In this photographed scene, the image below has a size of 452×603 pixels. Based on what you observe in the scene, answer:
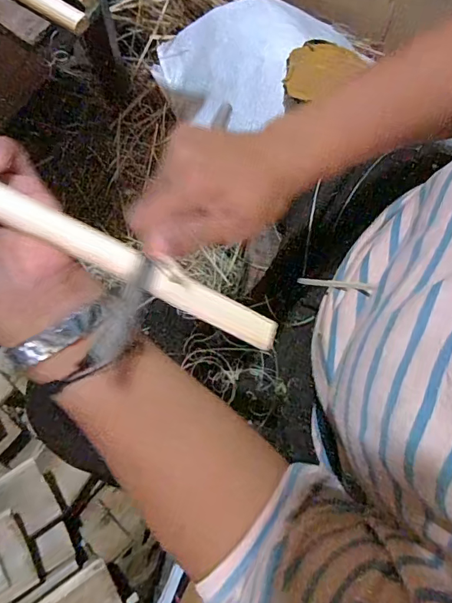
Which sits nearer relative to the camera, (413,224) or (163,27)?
(413,224)

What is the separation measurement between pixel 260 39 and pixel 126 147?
27.0 cm

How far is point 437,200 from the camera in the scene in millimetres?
278

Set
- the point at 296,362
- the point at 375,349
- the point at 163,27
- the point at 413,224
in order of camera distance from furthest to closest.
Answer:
1. the point at 163,27
2. the point at 296,362
3. the point at 413,224
4. the point at 375,349

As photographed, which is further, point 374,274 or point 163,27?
point 163,27

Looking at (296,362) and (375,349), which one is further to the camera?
(296,362)

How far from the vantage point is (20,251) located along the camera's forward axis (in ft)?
0.77

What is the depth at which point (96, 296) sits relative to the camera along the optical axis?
0.26 meters

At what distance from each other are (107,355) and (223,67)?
22.20 inches

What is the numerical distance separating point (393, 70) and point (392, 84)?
0.035ft

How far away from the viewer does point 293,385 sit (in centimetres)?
41.6

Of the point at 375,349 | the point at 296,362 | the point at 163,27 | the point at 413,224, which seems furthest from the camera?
the point at 163,27

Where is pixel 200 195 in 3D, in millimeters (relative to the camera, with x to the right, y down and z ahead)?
(-16, -67, 254)

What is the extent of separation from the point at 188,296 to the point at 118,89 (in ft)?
2.01

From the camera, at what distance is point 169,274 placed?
262 mm

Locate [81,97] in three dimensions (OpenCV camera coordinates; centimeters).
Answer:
(-25.1, -36.1, 70.4)

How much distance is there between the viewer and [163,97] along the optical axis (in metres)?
0.72

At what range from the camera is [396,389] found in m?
0.23

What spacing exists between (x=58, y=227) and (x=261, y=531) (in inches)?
8.23

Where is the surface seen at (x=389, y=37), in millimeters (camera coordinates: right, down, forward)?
(308, -510, 772)

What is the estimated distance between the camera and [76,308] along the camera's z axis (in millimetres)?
244

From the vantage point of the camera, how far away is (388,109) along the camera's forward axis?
1.066ft

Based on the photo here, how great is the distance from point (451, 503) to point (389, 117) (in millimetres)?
263
